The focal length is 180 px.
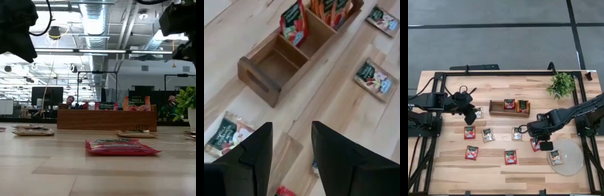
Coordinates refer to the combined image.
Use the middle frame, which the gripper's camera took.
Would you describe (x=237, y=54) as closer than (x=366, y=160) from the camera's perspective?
No

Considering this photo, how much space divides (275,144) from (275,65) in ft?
0.434

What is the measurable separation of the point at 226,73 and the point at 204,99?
55 mm

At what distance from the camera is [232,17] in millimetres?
315

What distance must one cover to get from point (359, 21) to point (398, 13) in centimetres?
11.5

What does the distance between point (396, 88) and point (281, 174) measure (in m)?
0.275

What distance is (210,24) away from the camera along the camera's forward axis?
29.7 cm

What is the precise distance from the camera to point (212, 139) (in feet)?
0.773

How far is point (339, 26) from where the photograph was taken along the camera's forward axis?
1.108ft

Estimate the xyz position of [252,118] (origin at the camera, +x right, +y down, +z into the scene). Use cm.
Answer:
(-7.7, 3.2, 26.6)

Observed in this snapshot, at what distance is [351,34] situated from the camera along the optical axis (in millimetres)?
385

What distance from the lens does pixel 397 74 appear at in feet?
1.256

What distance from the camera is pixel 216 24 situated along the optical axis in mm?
301

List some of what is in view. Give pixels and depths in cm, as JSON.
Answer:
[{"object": "wooden tray", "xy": [287, 54], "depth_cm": 29.7}, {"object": "pale sachet", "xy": [227, 134], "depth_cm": 24.2}]

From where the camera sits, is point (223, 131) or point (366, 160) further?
point (223, 131)

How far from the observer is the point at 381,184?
0.049 m

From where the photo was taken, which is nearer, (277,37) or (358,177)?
(358,177)

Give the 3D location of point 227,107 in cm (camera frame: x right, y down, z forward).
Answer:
(-11.6, 1.6, 25.9)
